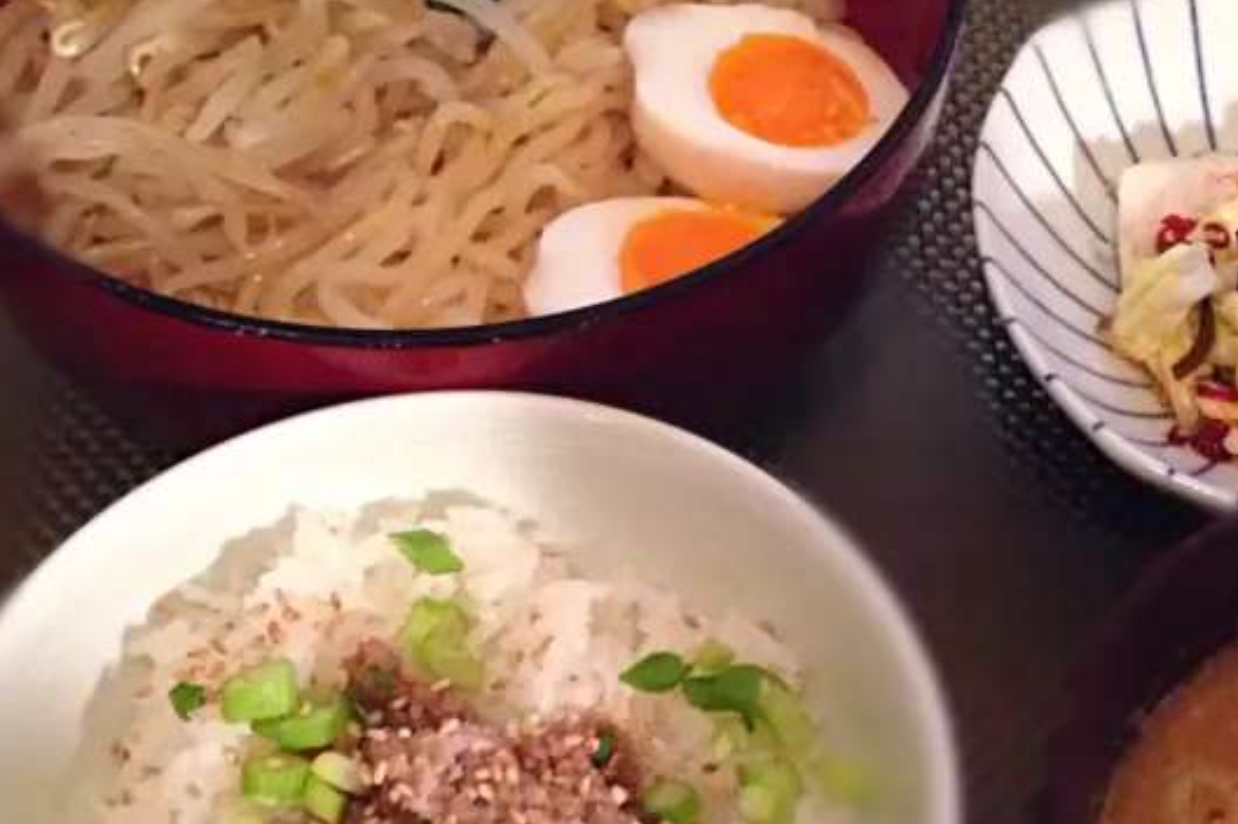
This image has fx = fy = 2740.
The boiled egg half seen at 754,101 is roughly 4 cm across.
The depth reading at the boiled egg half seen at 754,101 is 45 cm.
